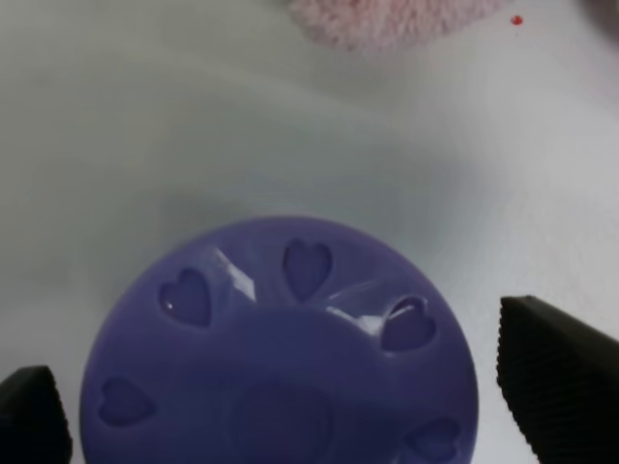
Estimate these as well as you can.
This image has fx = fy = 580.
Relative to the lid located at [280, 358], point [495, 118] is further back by 4.5cm.
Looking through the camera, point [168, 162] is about 14.4cm away.
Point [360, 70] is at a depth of 14.1cm.
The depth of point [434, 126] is 14.1cm.
